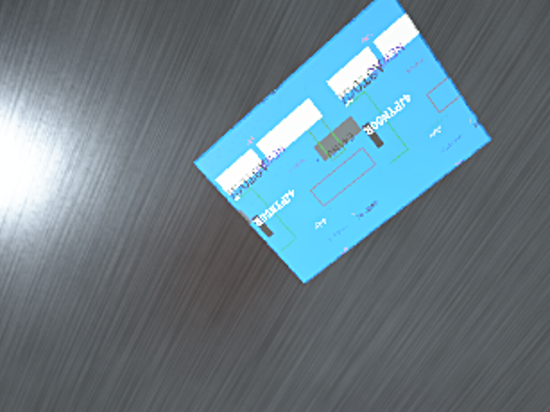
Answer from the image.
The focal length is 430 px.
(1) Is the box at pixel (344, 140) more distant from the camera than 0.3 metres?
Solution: no
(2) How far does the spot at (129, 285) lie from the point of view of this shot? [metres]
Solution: Close to 0.203 metres.
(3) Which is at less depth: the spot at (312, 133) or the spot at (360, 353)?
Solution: The spot at (312, 133) is in front.
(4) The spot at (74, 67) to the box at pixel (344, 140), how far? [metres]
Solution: Roughly 0.108 metres in a straight line.
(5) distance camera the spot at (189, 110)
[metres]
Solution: I'd estimate 0.181 metres.
